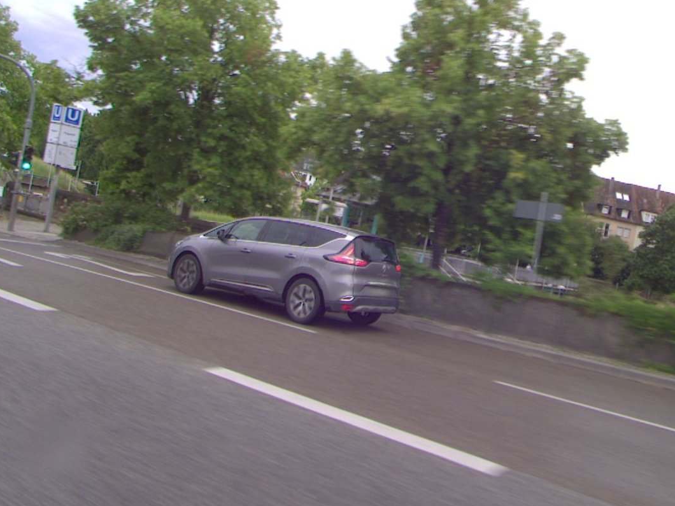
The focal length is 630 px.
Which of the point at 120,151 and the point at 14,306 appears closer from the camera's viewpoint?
the point at 14,306

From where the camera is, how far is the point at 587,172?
15.1 m

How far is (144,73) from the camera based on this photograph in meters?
18.4

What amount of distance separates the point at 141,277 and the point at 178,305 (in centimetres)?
384

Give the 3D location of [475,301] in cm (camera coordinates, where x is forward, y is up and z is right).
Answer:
(1223, -92, 273)

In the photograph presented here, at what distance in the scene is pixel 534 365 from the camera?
9675 millimetres

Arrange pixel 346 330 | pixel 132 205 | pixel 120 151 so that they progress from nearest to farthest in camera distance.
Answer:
pixel 346 330 < pixel 120 151 < pixel 132 205

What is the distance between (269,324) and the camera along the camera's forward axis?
380 inches

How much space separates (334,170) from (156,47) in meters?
8.19

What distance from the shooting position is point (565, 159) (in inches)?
562

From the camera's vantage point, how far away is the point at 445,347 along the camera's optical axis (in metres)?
9.99

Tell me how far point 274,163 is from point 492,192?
7.47 meters

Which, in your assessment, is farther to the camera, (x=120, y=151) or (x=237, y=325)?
(x=120, y=151)

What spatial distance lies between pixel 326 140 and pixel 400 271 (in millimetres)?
5189

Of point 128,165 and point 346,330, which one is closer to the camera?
point 346,330

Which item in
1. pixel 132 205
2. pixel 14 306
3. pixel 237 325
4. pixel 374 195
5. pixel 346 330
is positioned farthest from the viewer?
pixel 132 205

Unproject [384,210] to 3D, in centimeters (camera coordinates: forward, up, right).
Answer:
(1620, 107, 125)

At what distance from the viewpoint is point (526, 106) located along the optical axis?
42.8 feet

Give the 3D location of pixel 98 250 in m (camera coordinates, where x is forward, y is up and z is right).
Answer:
(19.32, 0.09, -6.82)

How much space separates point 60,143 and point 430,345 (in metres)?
19.9

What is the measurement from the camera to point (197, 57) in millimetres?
18268

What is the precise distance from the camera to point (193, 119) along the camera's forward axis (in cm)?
1992

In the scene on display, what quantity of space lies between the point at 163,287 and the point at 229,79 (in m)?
8.18
